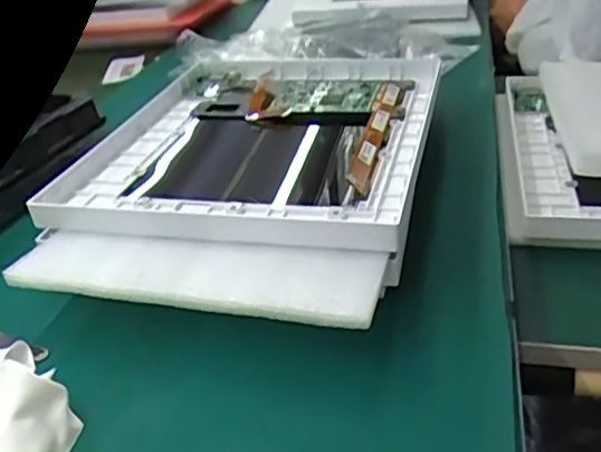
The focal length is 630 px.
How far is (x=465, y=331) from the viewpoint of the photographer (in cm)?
36.5

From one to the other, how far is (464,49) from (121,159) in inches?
16.48

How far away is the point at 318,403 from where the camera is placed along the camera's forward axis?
33.4 centimetres

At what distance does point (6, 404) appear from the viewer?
312mm

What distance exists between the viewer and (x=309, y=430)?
1.065ft

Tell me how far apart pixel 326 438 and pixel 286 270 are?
0.096 m

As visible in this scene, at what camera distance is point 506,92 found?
0.695m

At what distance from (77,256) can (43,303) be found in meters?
0.067

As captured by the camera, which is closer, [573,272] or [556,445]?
[573,272]

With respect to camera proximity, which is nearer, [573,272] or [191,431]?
[191,431]

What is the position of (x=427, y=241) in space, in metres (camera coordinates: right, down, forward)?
(0.089, 0.011, 0.444)

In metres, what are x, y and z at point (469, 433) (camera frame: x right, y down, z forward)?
(0.084, 0.103, 0.314)

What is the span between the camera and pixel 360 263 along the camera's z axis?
362 mm

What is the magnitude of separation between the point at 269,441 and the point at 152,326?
0.094 meters

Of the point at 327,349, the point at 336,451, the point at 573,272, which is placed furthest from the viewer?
the point at 573,272

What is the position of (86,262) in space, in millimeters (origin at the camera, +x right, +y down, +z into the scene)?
(-128, 22, 379)

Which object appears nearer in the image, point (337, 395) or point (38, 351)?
point (337, 395)

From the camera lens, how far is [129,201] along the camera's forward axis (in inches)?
17.68

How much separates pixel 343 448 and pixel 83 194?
271 millimetres

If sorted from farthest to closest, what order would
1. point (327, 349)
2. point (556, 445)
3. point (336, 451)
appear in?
point (556, 445)
point (327, 349)
point (336, 451)

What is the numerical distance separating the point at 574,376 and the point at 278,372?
198mm

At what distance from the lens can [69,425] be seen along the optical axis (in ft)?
1.066

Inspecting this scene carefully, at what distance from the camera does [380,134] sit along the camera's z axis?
0.492m
